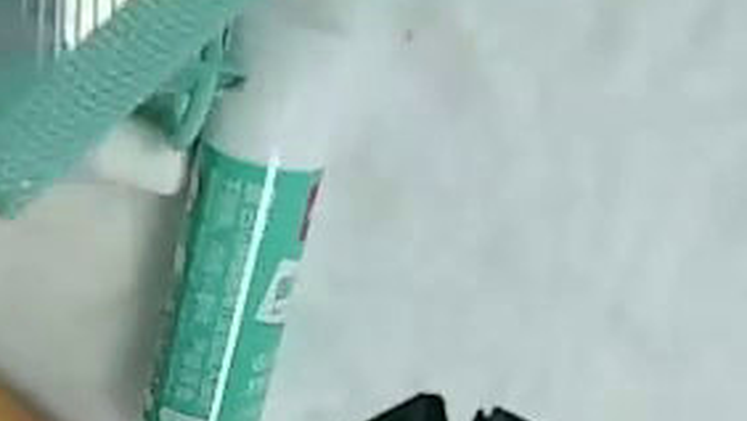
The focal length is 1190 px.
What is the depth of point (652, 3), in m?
0.185
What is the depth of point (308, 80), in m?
0.176
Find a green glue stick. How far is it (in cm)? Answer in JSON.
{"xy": [268, 131], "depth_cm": 17.4}
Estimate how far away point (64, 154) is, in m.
0.154
